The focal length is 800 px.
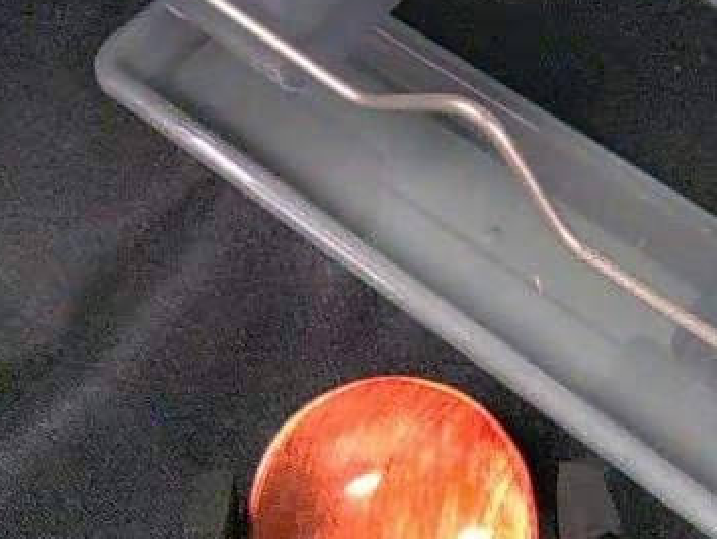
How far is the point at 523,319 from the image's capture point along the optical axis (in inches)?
7.89

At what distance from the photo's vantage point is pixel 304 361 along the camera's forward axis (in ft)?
0.671

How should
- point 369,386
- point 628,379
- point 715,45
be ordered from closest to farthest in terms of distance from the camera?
point 369,386
point 628,379
point 715,45

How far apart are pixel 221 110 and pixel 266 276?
4.7cm

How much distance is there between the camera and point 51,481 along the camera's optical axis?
19.3 centimetres

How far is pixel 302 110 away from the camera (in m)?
0.217

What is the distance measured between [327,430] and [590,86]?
0.135 meters

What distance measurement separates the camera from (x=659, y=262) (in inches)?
8.05

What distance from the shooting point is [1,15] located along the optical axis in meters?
0.241

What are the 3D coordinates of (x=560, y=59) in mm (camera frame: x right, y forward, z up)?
(62, 243, 65)

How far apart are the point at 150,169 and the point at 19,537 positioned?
9.9cm

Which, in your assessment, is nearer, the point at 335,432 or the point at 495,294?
the point at 335,432

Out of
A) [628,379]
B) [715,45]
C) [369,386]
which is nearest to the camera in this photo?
[369,386]

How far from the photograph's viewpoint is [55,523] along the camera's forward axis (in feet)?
0.622

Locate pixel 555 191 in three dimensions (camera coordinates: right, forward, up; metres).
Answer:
(0.052, 0.210, 0.021)

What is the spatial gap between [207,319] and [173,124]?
0.052 metres

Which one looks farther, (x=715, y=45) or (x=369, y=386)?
(x=715, y=45)

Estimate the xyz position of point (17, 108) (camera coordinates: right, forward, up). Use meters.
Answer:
(-0.100, 0.229, 0.047)

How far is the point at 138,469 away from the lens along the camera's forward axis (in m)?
0.194

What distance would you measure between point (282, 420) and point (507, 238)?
2.89 inches

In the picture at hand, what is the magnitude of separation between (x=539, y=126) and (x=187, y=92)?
97 millimetres

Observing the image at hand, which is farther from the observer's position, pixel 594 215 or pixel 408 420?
pixel 594 215

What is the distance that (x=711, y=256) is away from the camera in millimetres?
206
